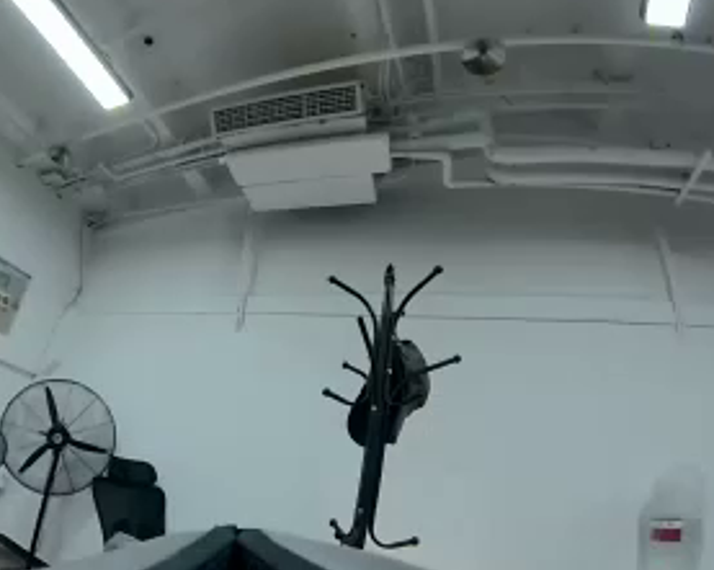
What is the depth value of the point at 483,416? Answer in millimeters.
About 1897 millimeters.
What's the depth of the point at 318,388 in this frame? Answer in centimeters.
The camera is 207.8 centimeters from the point at 318,388.
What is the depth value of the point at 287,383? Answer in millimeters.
Approximately 2114 millimeters.
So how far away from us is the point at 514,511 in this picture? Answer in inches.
65.0 inches, roughly.
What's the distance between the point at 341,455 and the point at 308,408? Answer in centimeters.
approx 31.1 centimeters
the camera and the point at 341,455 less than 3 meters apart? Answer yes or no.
yes
